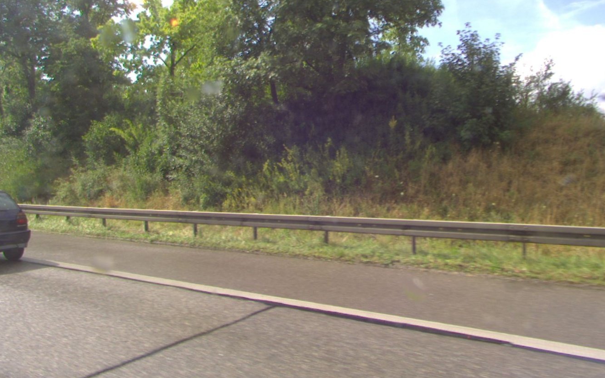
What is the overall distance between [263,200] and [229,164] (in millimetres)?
2577

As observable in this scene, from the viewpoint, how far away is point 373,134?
50.7ft

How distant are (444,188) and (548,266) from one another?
18.2 ft

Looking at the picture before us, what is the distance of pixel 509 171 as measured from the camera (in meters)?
12.3

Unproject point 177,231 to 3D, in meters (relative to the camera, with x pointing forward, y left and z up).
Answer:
(12.51, 3.42, -1.12)

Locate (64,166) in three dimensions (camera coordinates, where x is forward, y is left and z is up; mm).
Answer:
(24037, 12483, 1149)

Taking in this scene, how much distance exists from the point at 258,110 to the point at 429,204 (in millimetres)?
7814

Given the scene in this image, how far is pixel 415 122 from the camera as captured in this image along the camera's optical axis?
14947mm

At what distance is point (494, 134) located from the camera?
13461 mm

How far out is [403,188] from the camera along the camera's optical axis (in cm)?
1317

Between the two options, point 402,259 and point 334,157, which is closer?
point 402,259

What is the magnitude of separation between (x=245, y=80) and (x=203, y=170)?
398cm

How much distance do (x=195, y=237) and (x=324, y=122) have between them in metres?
7.26

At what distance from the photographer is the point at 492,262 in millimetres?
7672

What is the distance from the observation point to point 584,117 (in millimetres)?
14152

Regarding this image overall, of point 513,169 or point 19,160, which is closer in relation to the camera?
point 513,169

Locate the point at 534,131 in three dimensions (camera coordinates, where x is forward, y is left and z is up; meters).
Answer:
(13.73, -7.27, 1.72)

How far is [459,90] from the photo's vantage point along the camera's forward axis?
13.3m

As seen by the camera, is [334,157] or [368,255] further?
[334,157]

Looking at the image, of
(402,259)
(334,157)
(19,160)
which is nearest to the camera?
(402,259)

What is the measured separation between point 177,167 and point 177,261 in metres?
10.7

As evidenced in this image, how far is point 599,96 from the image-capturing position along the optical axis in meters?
15.1

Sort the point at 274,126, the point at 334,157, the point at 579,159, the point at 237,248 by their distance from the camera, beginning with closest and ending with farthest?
the point at 237,248, the point at 579,159, the point at 334,157, the point at 274,126
